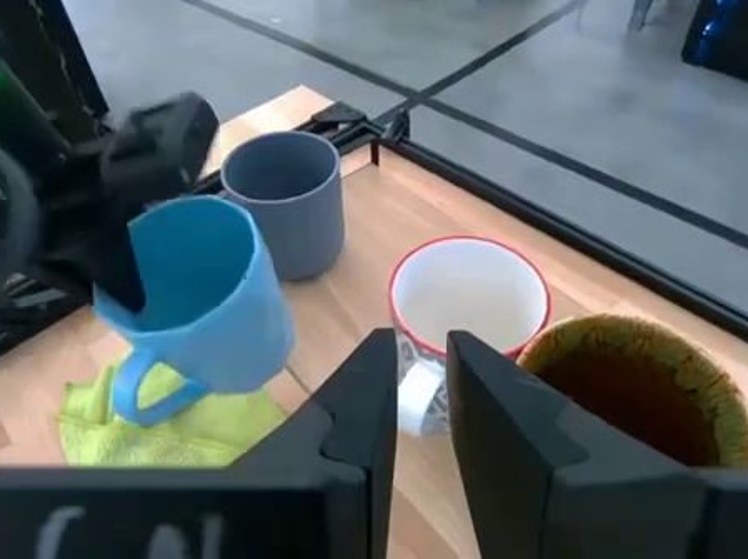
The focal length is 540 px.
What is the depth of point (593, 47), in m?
2.952
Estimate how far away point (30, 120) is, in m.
0.220
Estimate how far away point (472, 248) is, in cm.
30.9
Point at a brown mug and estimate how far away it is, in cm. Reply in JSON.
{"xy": [615, 360], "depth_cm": 27.1}
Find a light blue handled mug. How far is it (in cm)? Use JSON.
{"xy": [210, 328], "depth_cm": 25.9}
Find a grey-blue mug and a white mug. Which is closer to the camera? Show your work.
Grey-blue mug: pixel (282, 178), depth ≈ 60.3 cm
White mug: pixel (467, 285), depth ≈ 29.6 cm
Comparison: 29.6 < 60.3
Answer: white mug
